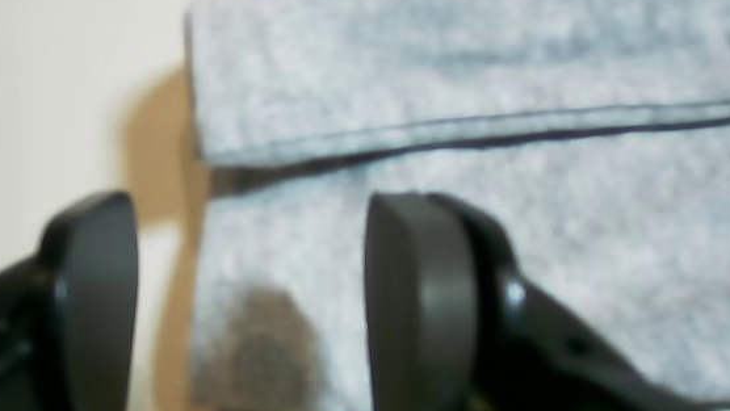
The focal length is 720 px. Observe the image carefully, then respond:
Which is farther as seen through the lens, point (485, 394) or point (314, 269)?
point (314, 269)

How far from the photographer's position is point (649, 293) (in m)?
0.146

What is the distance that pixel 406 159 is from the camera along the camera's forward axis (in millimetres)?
162

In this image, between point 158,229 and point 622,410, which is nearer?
point 622,410

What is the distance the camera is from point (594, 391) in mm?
74

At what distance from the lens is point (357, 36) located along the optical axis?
0.153m

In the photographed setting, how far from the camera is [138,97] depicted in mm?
188

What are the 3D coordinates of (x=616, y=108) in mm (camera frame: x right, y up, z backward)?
(50, 19, -155)

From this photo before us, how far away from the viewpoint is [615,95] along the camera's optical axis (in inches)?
6.08

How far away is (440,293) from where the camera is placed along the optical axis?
0.280 feet

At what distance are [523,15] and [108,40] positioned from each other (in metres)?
0.112

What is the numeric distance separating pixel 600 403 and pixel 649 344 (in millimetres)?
72

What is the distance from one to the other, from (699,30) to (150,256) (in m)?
0.129

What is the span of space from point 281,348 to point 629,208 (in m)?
0.077

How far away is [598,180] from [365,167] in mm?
48

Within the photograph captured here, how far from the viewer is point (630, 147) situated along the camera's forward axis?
15.8 cm

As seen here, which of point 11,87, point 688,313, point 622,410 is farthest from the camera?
point 11,87

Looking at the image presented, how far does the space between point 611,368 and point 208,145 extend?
0.307ft

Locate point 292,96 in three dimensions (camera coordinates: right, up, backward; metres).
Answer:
(-0.016, 0.022, -0.149)

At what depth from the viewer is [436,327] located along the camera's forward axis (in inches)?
3.33

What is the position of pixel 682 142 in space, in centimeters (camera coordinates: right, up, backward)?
(6.3, 1.2, -15.7)

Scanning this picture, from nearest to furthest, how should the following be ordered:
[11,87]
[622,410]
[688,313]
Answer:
[622,410], [688,313], [11,87]

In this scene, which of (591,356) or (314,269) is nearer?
(591,356)
